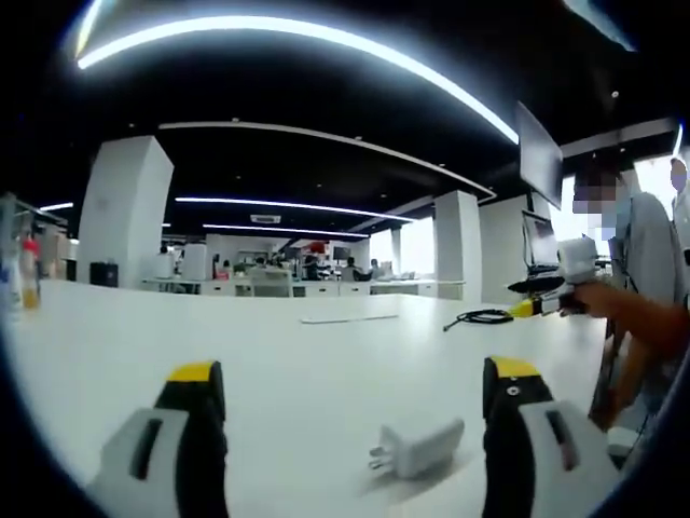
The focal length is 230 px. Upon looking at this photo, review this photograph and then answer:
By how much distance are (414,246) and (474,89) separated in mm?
4584

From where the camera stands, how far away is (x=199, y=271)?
6.904ft

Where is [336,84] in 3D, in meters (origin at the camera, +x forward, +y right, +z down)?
(1.935, -0.131, -1.869)

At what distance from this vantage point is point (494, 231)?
4616 millimetres

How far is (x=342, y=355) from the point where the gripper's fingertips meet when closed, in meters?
0.243

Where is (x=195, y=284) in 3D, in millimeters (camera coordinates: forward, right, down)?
(2209, -1793, 311)

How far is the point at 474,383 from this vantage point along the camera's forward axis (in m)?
0.209

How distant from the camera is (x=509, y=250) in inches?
165.31

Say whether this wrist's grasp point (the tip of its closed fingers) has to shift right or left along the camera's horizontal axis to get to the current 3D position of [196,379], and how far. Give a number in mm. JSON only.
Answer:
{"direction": "left", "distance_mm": 65}

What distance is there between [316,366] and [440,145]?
11.861ft

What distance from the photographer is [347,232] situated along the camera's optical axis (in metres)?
6.025

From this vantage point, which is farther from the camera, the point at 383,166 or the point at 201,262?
the point at 383,166

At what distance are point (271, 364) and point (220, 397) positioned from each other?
9.17 inches

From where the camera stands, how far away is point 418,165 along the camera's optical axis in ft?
12.178

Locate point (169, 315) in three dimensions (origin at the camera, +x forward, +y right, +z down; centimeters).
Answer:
(47.2, -49.9, 16.1)

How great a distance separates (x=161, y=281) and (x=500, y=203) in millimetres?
6509

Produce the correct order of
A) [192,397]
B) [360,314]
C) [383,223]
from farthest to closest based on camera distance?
[383,223] > [360,314] > [192,397]

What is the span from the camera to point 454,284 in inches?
152.20

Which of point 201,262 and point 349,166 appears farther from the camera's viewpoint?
point 349,166

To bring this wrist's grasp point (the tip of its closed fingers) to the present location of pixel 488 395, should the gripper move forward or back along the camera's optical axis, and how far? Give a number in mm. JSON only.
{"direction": "back", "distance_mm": 54}

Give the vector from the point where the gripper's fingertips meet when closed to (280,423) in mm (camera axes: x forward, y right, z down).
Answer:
(28, -57, 94)

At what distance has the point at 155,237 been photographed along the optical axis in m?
2.404

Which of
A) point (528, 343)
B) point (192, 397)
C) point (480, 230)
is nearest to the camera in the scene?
point (192, 397)

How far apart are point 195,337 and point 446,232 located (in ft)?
16.578

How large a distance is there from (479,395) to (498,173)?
4775 mm

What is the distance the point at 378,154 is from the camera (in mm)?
3402

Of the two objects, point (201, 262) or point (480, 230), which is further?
point (480, 230)
